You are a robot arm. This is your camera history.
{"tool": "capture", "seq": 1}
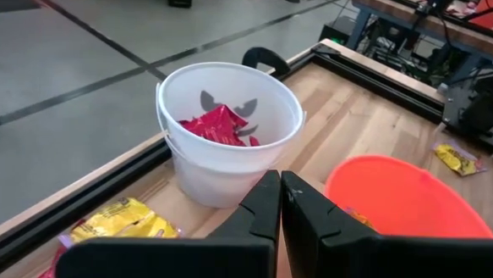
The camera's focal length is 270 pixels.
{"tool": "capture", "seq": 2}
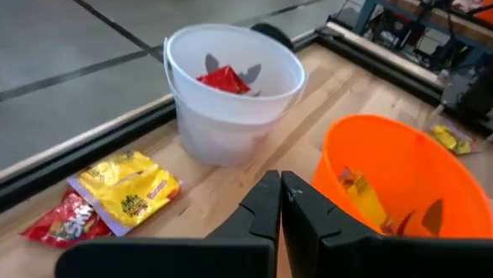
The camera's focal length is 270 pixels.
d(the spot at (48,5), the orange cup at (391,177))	2.807 metres
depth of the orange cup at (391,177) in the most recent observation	0.292 metres
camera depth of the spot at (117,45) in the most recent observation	2.039 metres
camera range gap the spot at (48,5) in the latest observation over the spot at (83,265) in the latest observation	2.177 metres
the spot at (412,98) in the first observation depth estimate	0.578 metres
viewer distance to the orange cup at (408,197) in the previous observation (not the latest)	0.267 metres
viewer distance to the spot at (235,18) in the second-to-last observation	3.208 metres
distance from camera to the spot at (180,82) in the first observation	0.304 metres
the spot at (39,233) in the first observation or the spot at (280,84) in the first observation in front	the spot at (39,233) in the first observation
